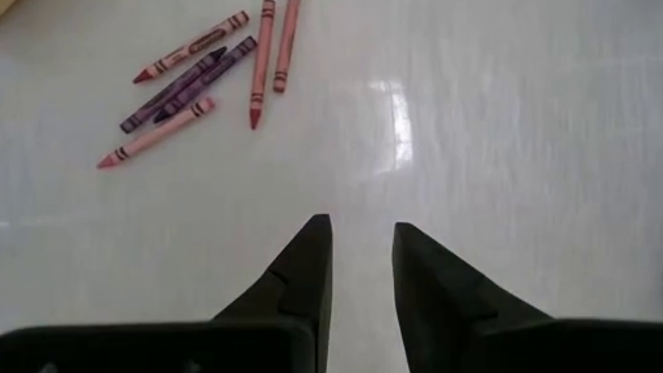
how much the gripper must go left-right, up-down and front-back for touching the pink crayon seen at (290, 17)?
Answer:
3.5 cm to the left; 4.9 cm up; 23.1 cm forward.
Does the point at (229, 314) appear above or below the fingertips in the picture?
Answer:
Below.
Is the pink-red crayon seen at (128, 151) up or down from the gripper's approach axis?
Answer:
Down.
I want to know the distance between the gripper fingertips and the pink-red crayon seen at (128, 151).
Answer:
25.6 cm.
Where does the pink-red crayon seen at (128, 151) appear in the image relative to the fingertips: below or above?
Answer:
Above.
